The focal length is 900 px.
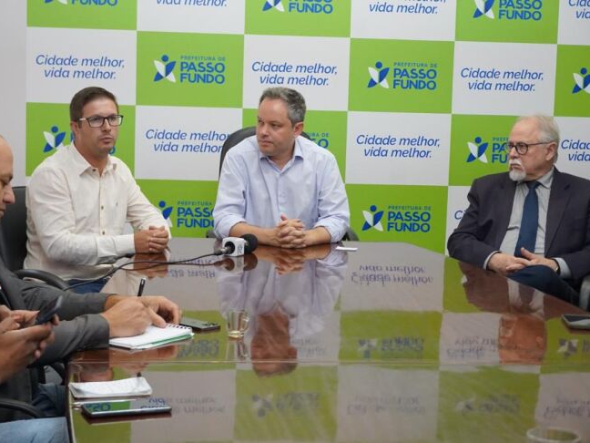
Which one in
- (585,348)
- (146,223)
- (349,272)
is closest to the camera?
(585,348)

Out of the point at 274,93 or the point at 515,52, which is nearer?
the point at 274,93

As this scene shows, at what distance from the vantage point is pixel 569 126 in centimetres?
542

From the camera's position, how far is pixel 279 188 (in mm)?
4343

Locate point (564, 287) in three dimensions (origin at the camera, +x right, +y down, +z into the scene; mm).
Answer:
(1099, 269, 3692)

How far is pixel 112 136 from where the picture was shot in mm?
3954

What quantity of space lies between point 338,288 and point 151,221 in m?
1.66

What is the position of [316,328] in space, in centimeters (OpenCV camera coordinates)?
(5, 26, 218)

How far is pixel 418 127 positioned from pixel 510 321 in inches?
124

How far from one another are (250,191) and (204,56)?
123 centimetres

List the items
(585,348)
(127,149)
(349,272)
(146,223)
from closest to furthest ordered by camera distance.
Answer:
(585,348) → (349,272) → (146,223) → (127,149)

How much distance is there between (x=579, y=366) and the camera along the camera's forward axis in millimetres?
1844

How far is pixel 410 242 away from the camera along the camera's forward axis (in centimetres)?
544

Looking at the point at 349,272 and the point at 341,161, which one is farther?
the point at 341,161

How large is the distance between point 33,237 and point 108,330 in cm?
203

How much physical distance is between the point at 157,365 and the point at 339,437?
1.82 feet

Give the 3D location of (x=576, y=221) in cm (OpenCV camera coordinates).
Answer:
(127, 0, 408)

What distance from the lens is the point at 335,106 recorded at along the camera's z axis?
5.30 meters

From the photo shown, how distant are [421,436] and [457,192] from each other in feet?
13.5

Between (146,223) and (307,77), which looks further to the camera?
(307,77)

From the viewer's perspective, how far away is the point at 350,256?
365cm

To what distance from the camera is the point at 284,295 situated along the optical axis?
8.61 ft

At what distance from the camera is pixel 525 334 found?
7.11 feet
